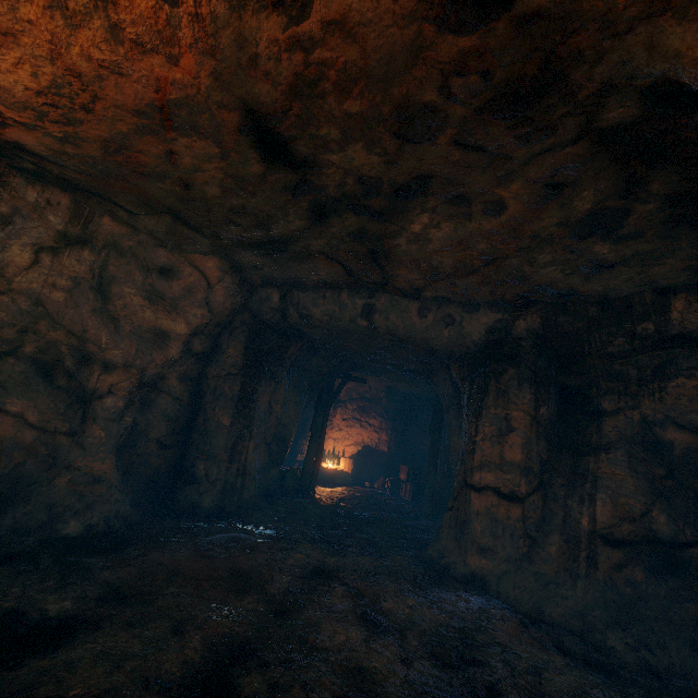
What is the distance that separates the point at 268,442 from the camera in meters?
10.0

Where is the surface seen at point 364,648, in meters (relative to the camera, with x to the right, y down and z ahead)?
(0.17, 3.19, 3.71)

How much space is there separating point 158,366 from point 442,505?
33.0ft

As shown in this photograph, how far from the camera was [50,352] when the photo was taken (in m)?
6.04

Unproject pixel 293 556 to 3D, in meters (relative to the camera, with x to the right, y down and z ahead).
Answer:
(-0.90, 3.41, 5.73)

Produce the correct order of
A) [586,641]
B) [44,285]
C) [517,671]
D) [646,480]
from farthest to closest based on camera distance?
[646,480] → [44,285] → [586,641] → [517,671]

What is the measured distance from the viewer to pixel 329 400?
40.6 ft

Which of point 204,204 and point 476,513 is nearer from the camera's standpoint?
point 204,204

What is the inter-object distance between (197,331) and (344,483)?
10.6 metres

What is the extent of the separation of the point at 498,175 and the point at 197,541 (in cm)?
651

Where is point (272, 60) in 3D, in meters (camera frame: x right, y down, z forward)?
(-0.58, -2.18, 2.64)

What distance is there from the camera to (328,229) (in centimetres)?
545

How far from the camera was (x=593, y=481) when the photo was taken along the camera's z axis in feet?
19.7

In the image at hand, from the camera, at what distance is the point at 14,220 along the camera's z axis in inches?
184

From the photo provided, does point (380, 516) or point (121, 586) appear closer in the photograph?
point (121, 586)

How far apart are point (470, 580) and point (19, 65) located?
8512mm

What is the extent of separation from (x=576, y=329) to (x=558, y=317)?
364mm

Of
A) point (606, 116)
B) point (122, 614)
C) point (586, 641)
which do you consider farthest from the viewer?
point (586, 641)

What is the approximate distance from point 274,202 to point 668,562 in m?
8.11

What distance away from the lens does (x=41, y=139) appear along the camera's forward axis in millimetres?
3492

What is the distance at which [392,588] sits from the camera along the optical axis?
539 cm

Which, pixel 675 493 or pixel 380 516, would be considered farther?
pixel 380 516

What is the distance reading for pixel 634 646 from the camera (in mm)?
4797
